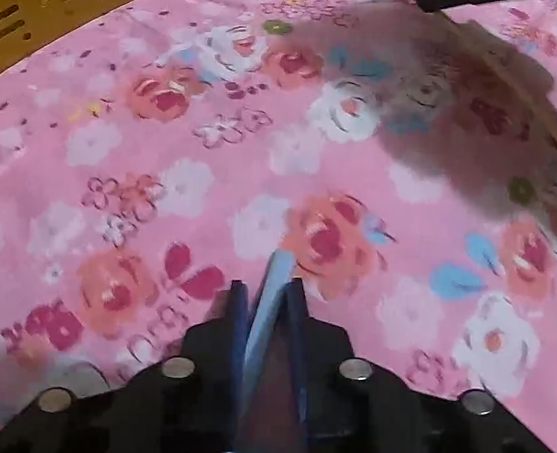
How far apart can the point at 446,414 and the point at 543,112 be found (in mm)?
176

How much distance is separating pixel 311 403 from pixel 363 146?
0.358 feet

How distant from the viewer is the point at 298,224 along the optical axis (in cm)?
13.9

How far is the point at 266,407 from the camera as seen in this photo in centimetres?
11.1

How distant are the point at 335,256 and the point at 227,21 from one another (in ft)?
0.46

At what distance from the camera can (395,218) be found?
0.465ft

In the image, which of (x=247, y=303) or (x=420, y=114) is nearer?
(x=247, y=303)

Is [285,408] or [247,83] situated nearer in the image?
[285,408]

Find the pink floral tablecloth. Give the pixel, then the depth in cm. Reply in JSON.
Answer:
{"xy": [135, 144], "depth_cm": 15.3}

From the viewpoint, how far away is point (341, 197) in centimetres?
14.5

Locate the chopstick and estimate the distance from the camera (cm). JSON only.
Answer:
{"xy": [556, 125], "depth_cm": 16.9}

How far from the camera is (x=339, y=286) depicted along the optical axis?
13.0 centimetres

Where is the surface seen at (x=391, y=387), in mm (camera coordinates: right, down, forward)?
(23, 33, 75)

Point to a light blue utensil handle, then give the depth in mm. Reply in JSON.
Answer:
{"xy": [265, 320], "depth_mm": 120}

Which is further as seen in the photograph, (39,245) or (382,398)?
(39,245)

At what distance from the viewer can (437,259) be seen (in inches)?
5.32

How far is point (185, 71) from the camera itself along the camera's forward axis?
0.17m

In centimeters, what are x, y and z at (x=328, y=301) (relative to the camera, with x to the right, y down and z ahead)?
(1.6, 2.4, 12.8)

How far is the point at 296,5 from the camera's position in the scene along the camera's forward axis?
20.1 centimetres

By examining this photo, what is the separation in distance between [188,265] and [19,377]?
74mm
